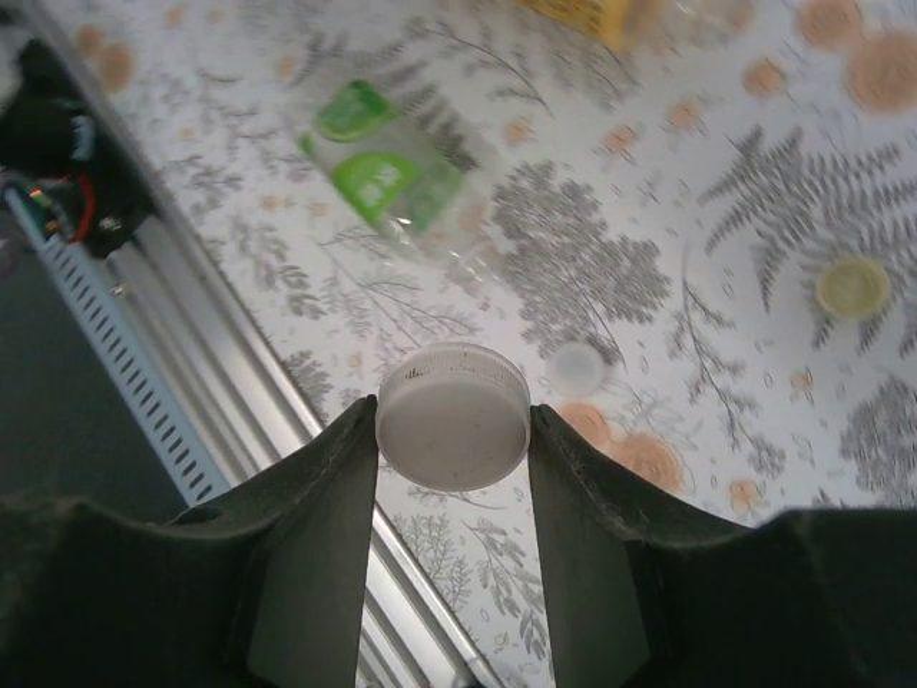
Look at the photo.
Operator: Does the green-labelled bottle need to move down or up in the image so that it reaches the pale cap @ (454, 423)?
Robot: Down.
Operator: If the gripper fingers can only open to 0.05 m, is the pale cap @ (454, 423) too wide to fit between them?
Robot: No.
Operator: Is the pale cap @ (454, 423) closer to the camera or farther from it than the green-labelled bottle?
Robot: Closer.
